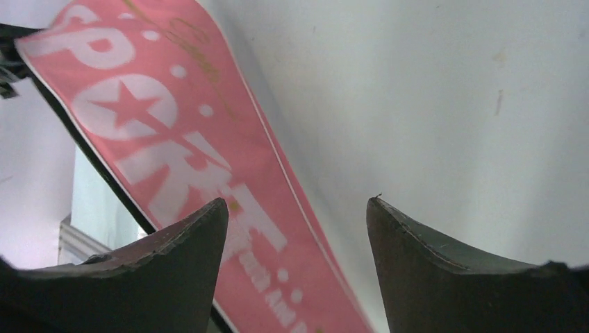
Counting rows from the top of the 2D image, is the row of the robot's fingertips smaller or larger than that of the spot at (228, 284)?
smaller

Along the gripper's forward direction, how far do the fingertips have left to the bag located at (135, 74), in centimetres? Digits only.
22.6

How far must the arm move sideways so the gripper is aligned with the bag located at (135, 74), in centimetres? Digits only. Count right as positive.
-19.0

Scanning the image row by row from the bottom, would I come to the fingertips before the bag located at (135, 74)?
yes

